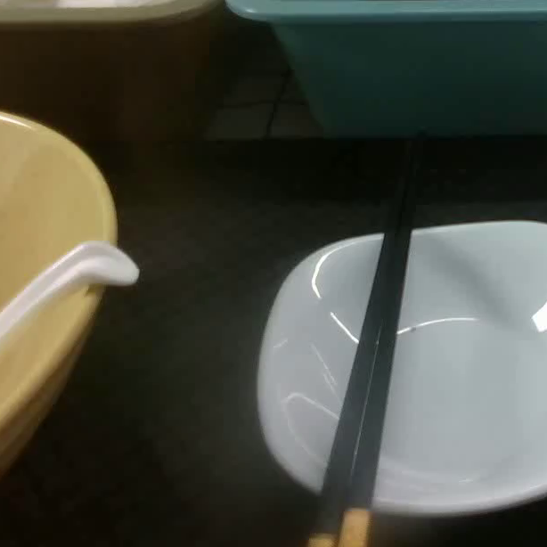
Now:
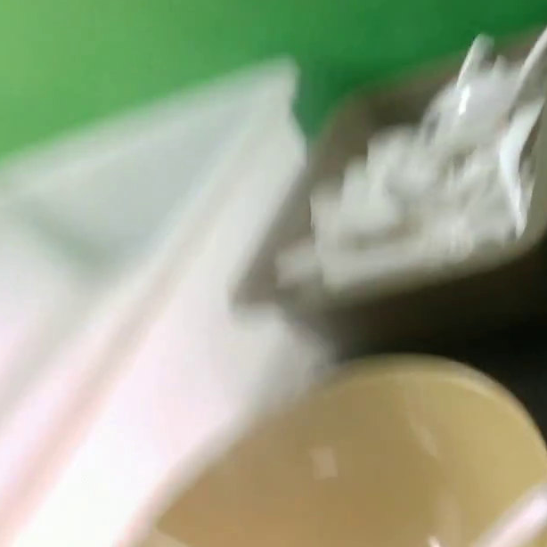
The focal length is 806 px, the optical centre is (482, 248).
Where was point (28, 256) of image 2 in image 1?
out of view
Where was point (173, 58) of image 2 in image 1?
out of view
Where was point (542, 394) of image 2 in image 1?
[154, 212]
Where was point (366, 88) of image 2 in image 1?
out of view
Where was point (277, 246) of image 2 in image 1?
out of view
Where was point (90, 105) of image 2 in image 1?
out of view
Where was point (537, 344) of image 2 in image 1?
[167, 162]
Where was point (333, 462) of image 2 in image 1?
out of view
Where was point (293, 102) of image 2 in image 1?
out of view
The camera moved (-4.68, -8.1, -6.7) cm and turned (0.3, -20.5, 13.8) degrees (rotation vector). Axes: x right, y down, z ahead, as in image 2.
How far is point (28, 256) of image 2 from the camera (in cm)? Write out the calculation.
Same point in image 1: out of view, so can't triangulate
Depth by eye ~ 85.3 cm
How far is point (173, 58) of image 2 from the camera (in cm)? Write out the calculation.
Same point in image 1: out of view, so can't triangulate
Depth by eye ~ 77.3 cm
